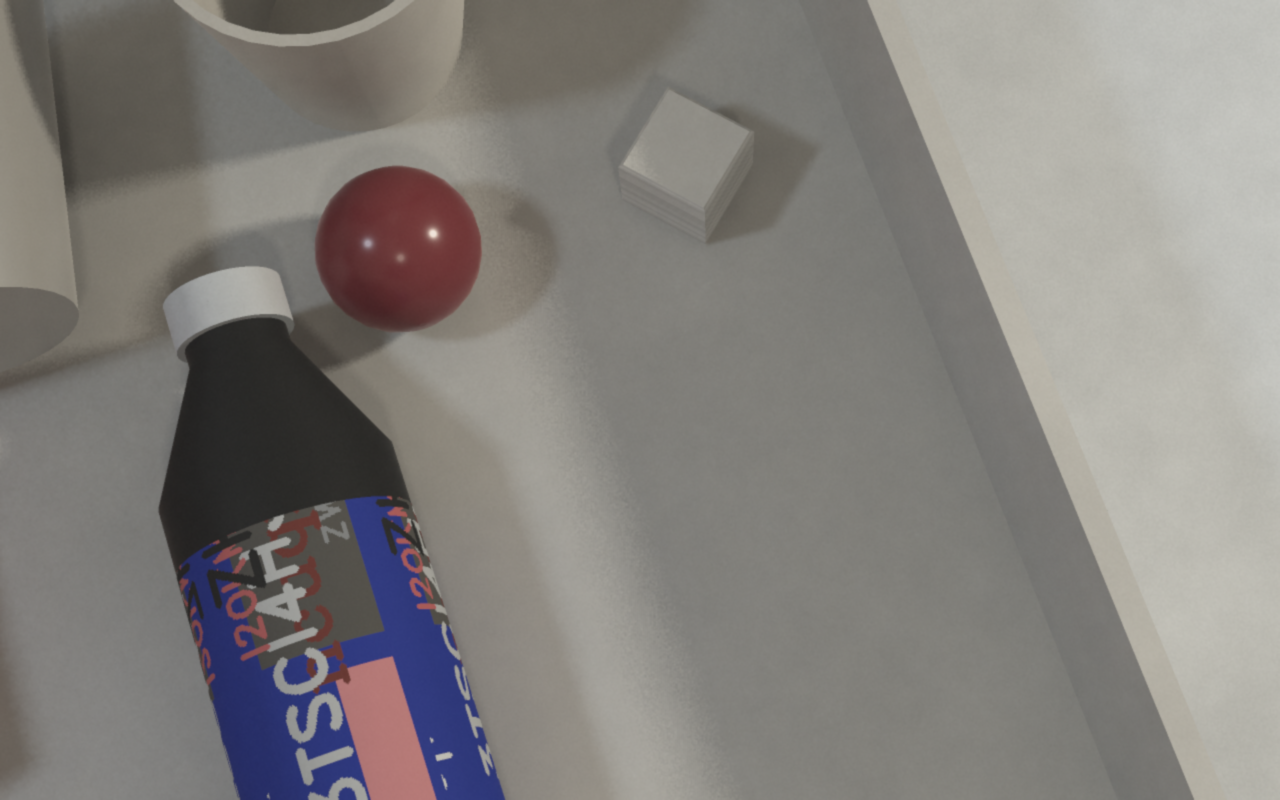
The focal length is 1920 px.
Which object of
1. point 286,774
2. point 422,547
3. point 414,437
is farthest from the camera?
point 414,437

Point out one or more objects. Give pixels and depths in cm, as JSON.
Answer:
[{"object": "ball", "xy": [398, 249], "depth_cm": 47.4}]

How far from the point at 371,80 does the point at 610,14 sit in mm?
82

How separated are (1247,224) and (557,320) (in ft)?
0.611

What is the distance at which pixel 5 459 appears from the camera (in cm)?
50.7

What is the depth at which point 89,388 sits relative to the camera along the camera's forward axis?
1.678 ft

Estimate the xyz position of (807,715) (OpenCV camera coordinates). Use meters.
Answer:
(0.042, 0.079, 0.483)

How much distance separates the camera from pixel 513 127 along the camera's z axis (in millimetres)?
526

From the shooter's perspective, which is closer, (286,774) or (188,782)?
(286,774)

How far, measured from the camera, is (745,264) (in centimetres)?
51.3

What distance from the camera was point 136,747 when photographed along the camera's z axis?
0.487m

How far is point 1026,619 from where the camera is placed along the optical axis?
48.7 centimetres

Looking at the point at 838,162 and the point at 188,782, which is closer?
the point at 188,782

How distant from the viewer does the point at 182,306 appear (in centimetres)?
47.2

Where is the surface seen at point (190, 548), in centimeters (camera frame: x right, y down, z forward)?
(-10.5, 3.5, 44.8)

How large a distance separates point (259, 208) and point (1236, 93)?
0.268 m

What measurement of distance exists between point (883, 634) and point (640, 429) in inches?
3.23

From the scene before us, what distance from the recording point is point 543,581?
494mm
